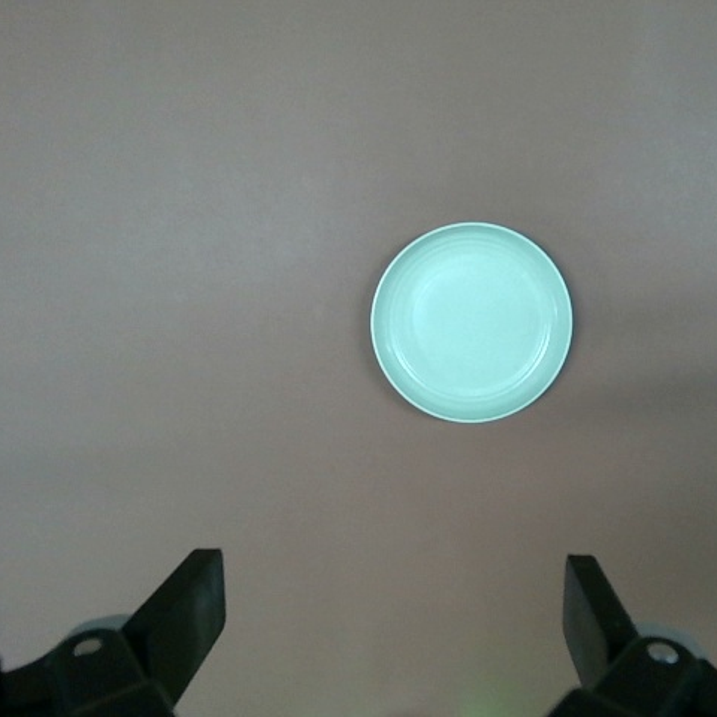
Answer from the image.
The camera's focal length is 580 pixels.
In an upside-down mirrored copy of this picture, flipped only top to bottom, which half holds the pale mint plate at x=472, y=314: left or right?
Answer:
right
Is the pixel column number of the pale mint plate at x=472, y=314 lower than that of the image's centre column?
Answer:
no
